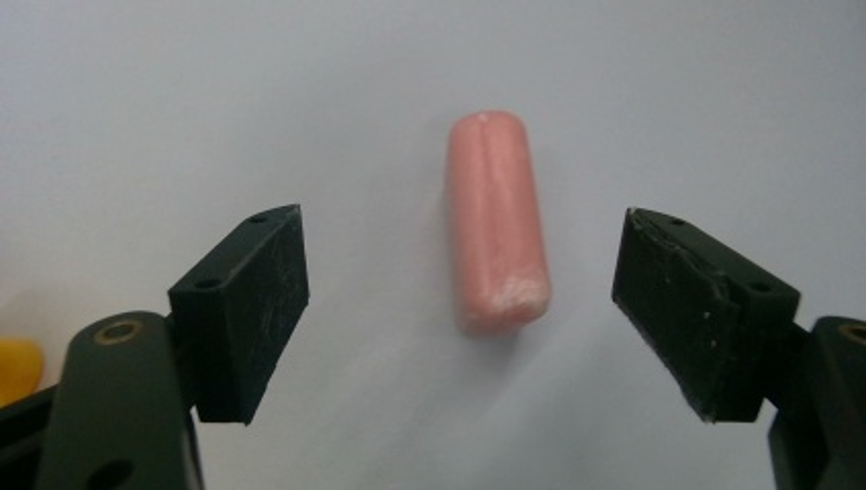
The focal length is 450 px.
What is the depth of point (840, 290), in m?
0.195
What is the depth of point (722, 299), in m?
0.073
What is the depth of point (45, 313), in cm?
19.0
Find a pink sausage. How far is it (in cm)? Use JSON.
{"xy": [497, 241], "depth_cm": 14.4}
